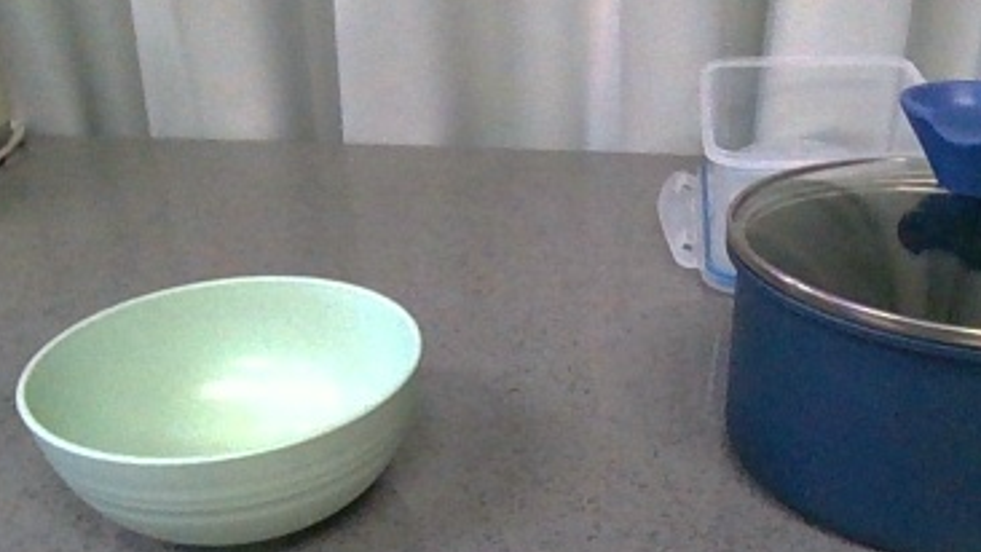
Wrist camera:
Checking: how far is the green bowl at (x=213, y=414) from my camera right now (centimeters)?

around 42.7 centimeters

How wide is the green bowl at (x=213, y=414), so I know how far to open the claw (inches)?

around 4.9 inches

